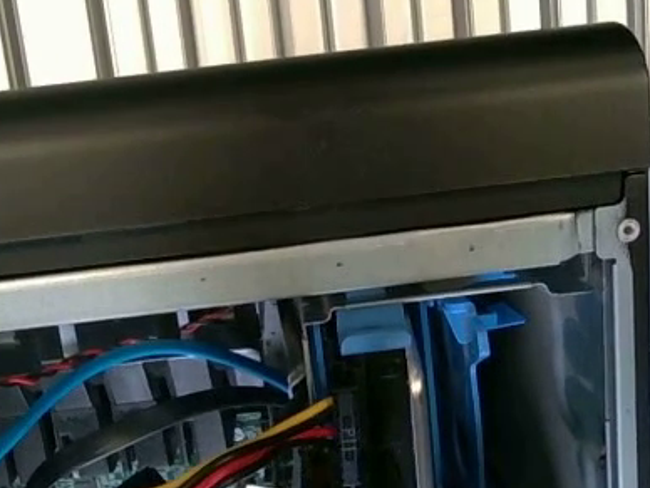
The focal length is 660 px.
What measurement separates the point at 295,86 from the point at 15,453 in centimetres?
16.7

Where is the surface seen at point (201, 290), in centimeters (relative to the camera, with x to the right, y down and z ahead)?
(-2.5, 1.0, 13.6)

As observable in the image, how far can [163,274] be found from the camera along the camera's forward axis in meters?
0.134

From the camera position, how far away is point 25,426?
17.8 cm

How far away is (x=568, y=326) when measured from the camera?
0.183 metres

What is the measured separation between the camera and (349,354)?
6.05 inches

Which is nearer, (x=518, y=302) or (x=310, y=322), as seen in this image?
(x=310, y=322)

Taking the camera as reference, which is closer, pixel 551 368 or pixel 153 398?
pixel 551 368

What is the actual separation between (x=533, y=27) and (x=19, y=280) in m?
0.257

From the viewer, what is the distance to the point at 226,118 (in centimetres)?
13.0

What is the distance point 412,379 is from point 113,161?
3.39 inches

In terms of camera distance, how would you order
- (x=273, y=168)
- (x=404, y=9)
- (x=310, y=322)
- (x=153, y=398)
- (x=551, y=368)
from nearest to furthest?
1. (x=273, y=168)
2. (x=310, y=322)
3. (x=551, y=368)
4. (x=153, y=398)
5. (x=404, y=9)

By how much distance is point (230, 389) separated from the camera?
0.657 ft

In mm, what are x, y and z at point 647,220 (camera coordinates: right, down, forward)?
(68, -5, 141)

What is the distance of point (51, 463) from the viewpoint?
7.14 inches

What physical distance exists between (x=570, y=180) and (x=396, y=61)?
0.043 metres

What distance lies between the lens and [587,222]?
14.0 cm

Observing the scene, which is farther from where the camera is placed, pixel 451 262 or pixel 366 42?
pixel 366 42

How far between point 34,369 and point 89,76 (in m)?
0.144

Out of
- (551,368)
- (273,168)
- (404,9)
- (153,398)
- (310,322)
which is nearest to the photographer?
(273,168)

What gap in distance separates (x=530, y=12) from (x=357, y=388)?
21.6cm

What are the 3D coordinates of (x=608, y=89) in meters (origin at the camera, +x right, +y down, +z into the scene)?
(0.057, -0.031, 0.134)

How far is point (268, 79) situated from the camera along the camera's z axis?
132mm
